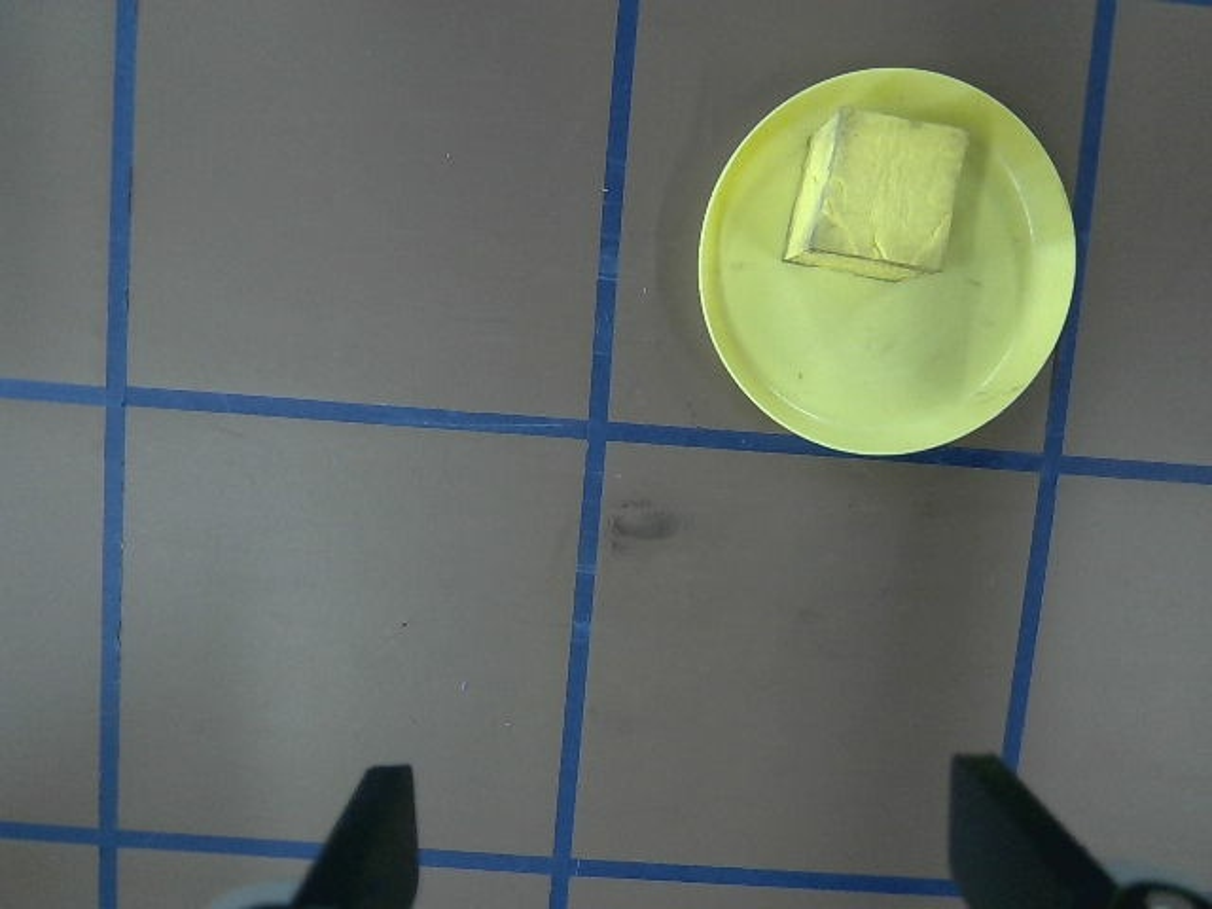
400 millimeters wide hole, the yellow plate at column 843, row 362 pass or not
yes

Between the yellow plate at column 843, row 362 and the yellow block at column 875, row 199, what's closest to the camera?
yellow block

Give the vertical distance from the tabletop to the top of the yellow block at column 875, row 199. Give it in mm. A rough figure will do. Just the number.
61

